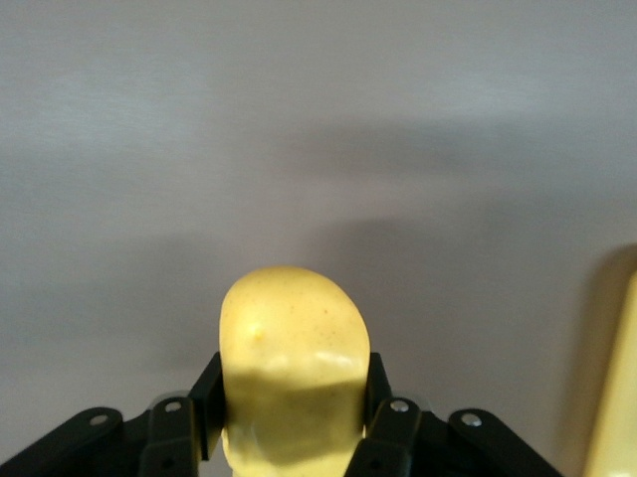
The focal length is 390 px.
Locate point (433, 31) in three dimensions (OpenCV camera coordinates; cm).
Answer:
(6.5, -12.3, 22.3)

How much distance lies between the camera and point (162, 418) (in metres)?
0.110

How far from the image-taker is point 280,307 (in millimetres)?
134

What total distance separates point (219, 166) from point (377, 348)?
16.4 centimetres

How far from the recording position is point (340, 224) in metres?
0.249

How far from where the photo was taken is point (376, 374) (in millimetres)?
138

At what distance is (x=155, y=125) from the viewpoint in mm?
222

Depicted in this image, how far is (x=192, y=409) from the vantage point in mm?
116

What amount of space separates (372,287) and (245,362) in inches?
5.74

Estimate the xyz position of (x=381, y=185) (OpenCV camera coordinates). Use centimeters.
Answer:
(3.8, -3.6, 24.5)

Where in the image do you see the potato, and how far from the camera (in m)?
[291, 363], 0.128 m

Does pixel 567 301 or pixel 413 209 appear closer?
pixel 413 209

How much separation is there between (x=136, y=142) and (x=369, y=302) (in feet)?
0.582

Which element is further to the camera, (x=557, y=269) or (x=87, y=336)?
(x=557, y=269)

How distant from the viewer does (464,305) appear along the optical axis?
0.274 meters

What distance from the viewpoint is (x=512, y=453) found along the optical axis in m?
0.093

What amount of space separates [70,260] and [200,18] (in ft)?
0.539

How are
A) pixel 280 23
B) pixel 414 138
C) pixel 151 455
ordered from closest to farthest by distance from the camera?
pixel 151 455 → pixel 280 23 → pixel 414 138
